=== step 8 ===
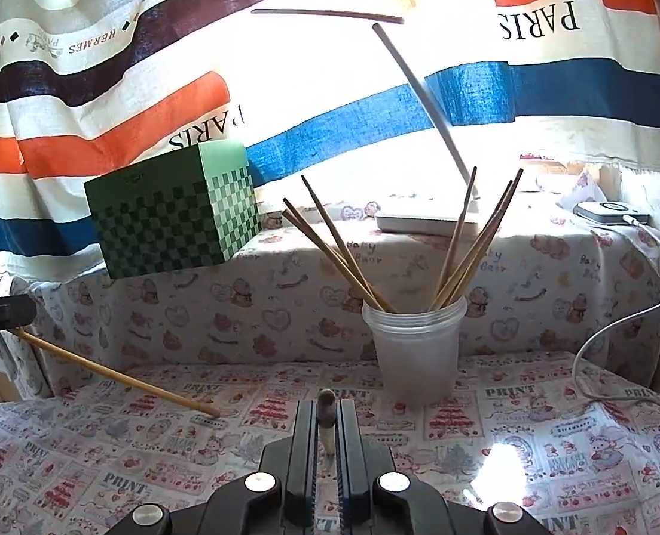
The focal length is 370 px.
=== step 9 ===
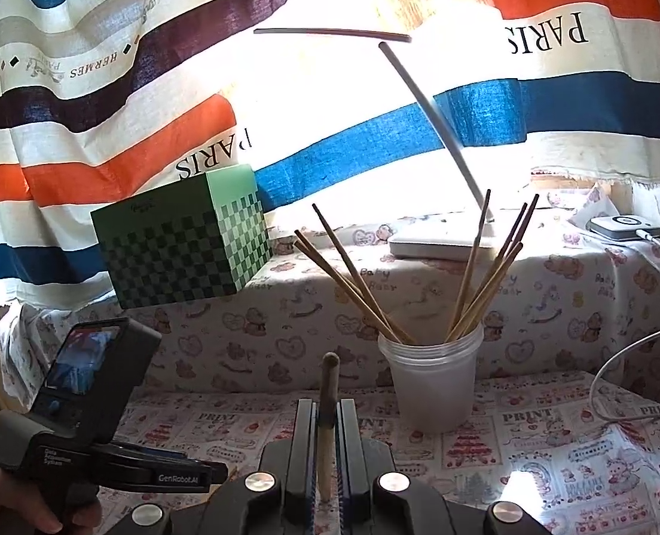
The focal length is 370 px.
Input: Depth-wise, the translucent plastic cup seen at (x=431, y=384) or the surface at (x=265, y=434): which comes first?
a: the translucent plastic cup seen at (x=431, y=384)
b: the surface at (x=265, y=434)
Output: a
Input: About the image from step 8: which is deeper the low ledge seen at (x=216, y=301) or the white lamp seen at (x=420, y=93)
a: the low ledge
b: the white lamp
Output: a
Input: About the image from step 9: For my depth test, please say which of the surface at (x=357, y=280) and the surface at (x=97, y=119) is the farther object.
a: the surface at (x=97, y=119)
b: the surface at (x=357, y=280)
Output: a
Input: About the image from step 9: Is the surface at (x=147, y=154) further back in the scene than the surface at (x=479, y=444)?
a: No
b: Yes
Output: b
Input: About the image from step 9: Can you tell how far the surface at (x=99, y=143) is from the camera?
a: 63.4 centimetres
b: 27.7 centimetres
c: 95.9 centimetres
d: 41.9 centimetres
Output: d
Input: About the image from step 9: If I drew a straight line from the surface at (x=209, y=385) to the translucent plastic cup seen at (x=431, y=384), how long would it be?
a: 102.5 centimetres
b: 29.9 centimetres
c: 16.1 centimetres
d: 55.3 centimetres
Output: b
